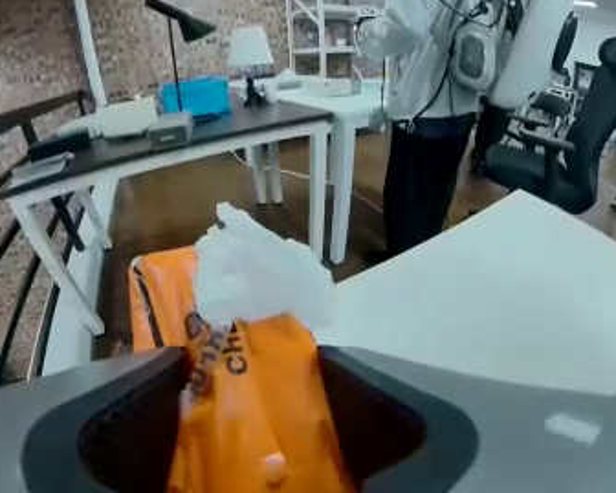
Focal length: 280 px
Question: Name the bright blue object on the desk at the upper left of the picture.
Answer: It is a blue box or bin.

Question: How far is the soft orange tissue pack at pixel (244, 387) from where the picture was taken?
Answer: 114mm

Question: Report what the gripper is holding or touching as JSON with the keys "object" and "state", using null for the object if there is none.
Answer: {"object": "orange tissue pack", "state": "between the gripper's fingers; contact unclear"}

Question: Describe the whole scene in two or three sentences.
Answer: A wrist or gripper camera looks out over an orange pack with white tissue sticking out of it, next to a pale tabletop. Behind it, a dark-topped desk with white legs holds a lamp and various items in front of a brick wall. A person in dark trousers stands nearby wearing some equipment, with black office chairs to the right.

